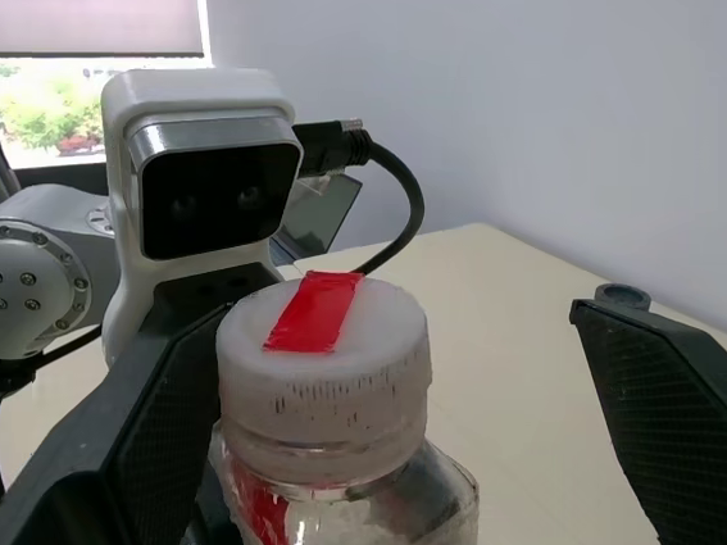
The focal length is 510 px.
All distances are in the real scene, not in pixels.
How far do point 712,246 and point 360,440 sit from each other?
0.71 meters

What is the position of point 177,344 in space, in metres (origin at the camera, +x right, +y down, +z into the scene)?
(-0.027, 0.010, 0.073)

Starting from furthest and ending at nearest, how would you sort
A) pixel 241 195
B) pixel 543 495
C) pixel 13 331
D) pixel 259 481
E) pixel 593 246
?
pixel 593 246 → pixel 543 495 → pixel 13 331 → pixel 241 195 → pixel 259 481

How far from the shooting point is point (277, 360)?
7.9 cm

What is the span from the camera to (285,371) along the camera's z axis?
7.7 cm

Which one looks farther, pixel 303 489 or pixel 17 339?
pixel 17 339

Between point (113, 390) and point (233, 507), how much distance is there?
4.6 cm

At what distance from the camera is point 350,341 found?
8.3 centimetres

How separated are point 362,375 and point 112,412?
3.5 cm

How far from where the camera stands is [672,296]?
689mm

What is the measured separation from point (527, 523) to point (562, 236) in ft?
1.78

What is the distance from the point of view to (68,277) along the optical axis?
19.8 cm

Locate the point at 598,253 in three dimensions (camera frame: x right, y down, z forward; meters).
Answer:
(0.354, -0.029, 0.771)

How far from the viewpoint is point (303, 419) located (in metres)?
0.08

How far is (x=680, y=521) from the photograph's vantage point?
2.78 inches

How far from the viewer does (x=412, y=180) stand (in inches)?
7.65

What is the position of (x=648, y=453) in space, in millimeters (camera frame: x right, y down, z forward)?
(44, 28, 78)

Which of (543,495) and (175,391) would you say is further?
(543,495)

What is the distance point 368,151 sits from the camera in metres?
0.17

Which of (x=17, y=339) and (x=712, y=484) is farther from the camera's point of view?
(x=17, y=339)

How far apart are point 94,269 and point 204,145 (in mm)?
116

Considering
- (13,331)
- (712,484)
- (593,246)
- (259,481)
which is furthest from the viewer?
(593,246)
